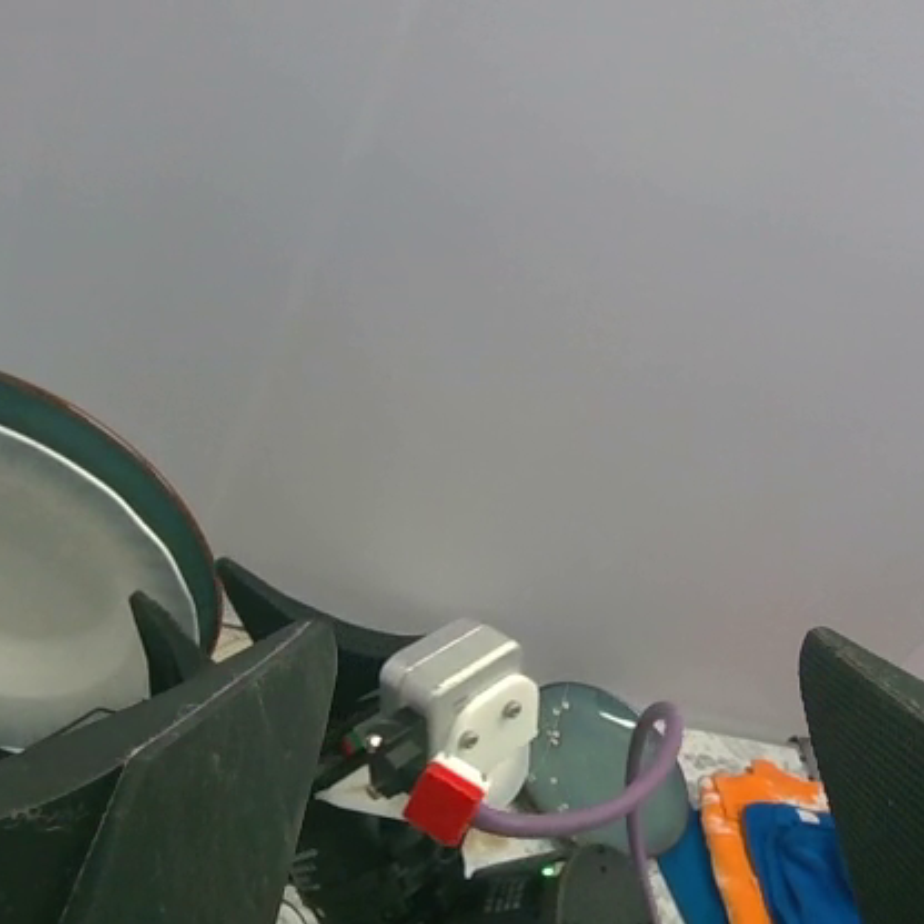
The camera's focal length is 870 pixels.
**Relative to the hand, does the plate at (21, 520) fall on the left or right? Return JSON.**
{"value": "left"}

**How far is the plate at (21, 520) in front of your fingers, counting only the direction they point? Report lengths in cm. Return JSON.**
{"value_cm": 17.0}

